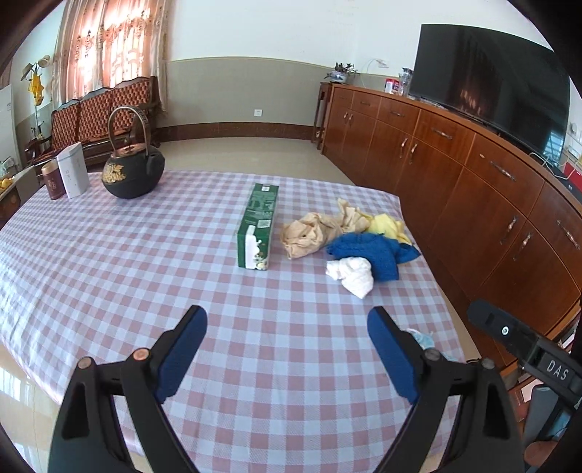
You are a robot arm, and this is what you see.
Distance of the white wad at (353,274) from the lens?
0.238 meters.
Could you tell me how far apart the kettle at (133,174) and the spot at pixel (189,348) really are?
Best guess: 0.393 meters.
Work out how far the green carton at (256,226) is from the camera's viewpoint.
I'd estimate 0.258 meters.
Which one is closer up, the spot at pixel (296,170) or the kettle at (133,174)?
Closer: the kettle at (133,174)
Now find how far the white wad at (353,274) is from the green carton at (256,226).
About 0.124 meters apart.
